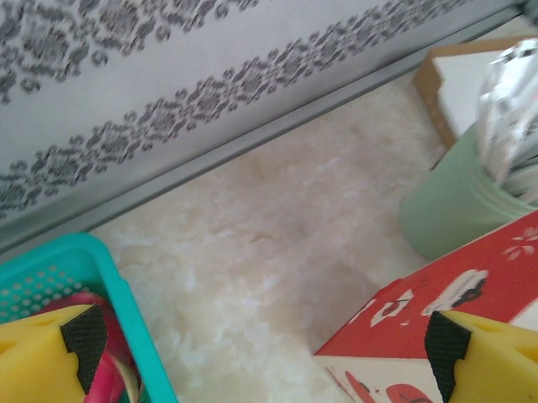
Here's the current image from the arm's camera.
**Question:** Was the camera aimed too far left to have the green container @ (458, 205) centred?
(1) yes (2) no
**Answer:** (1) yes

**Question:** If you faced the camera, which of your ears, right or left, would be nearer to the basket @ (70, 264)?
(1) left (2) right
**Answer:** (2) right

